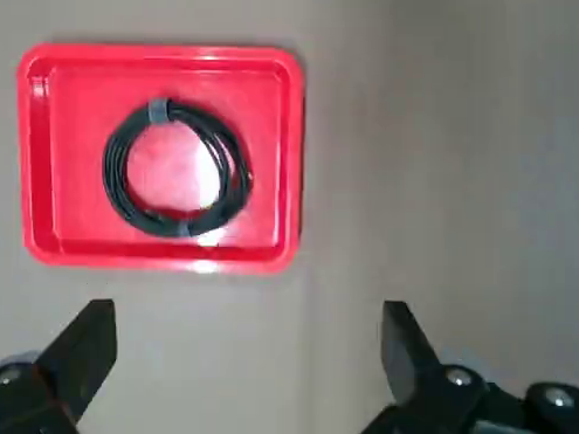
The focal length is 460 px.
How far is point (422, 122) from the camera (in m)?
0.550
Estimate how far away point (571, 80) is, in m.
0.540
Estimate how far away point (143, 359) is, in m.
0.594
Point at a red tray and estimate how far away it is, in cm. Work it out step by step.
Location: (78, 89)
Edge pixels: (20, 154), (301, 161)
Apparent span = sqrt((301 - 20)^2 + (161 - 154)^2) = 281 px
True span ≈ 33.7 cm
Depth = focal length * true span / apparent span = 460 * 33.7 / 281 = 55.2 cm
